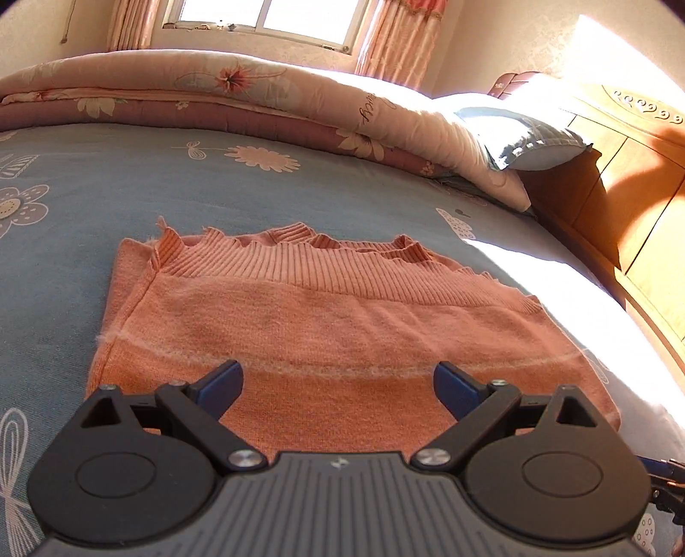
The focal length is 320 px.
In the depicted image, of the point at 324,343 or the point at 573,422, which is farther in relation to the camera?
the point at 324,343

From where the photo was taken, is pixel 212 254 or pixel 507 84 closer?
pixel 212 254

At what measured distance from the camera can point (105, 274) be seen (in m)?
0.231

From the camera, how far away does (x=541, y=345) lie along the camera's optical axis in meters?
0.293

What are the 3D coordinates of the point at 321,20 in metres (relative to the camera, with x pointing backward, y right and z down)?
(-1.714, -0.129, -1.956)

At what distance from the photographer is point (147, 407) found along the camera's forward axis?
8.2 centimetres

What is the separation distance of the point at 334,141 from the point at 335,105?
10.3 cm

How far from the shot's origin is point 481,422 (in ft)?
0.241

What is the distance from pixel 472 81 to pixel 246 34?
154.7 cm

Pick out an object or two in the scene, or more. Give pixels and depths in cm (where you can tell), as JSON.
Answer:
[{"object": "window", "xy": [266, 16]}, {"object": "folded floral quilt", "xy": [213, 99], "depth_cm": 63.0}, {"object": "wooden headboard", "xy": [633, 180]}, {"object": "blue pillow", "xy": [526, 137], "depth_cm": 74.5}, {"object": "orange knitted sweater", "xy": [334, 325], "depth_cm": 24.3}, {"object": "bed", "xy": [107, 193], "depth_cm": 33.1}]

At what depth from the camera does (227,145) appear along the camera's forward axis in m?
0.585

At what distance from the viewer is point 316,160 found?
0.662 metres

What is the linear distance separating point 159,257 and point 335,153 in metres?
0.644

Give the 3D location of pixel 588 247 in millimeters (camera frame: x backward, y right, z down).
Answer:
(-726, 733, -123)

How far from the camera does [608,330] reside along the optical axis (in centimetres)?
45.9

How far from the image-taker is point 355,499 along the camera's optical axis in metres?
0.050

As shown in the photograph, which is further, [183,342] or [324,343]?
[324,343]
